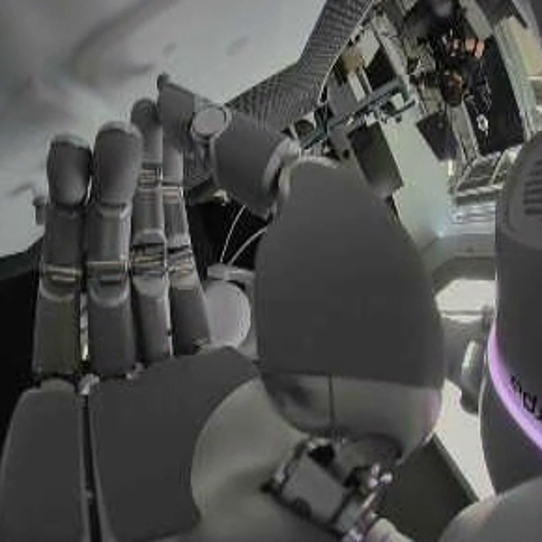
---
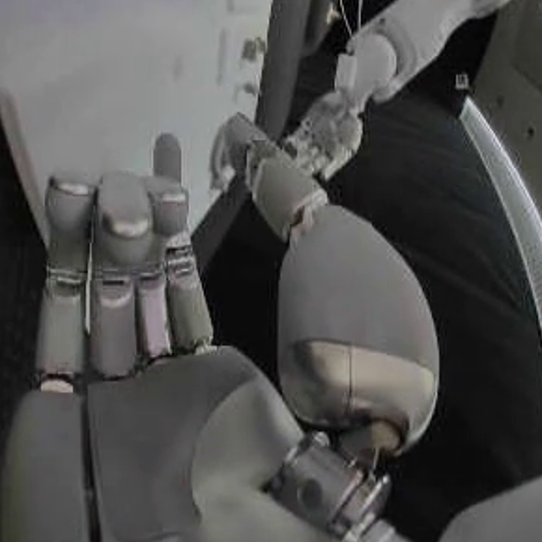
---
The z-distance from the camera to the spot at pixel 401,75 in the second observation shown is 390 millimetres.
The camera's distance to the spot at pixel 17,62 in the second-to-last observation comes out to 44 millimetres.
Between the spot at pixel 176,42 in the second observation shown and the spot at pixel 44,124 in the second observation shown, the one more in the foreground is the spot at pixel 44,124 in the second observation shown.
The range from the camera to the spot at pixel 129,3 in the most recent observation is 91 millimetres.
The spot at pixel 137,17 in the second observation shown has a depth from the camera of 102 millimetres.
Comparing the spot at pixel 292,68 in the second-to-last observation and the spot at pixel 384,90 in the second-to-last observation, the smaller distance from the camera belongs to the spot at pixel 292,68 in the second-to-last observation.
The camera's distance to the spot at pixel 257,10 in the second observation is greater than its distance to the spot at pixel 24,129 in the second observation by 188 millimetres.
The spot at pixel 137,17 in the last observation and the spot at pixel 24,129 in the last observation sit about 88 millimetres from each other.
